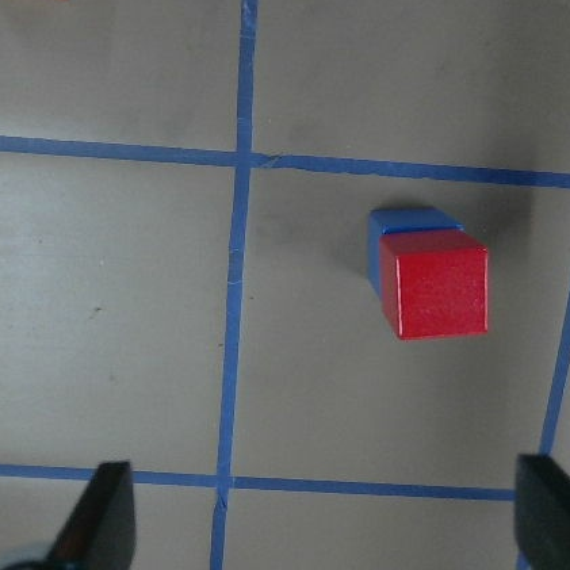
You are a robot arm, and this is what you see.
<question>Is the target, the red block @ (435, 271), left or right of where the fingers are? Answer in a sentence.</question>
<answer>Aligning the TCP with the red block @ (435, 271) requires a shift to the right.</answer>
<question>Is the target, the blue block @ (386, 221), left or right of where the fingers are? Answer in a sentence.</question>
<answer>Aligning the TCP with the blue block @ (386, 221) requires a shift to the right.</answer>
<question>wrist camera vertical offset from the gripper's centerline to the red block @ (435, 271)
Use mm. Answer in a sentence.</question>
<answer>According to the wrist camera, the red block @ (435, 271) sits relative to the claw's center line at 24 mm up.</answer>
